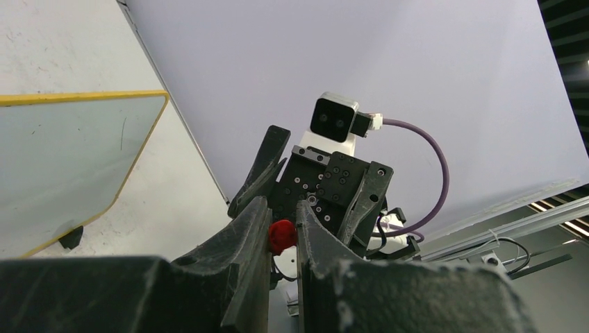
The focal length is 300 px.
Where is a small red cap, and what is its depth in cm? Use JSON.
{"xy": [283, 230], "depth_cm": 12.4}
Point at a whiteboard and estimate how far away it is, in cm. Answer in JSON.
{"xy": [74, 135], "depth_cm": 27.1}
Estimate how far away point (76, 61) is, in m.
0.539
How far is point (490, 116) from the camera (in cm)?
77.7
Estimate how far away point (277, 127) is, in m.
0.298
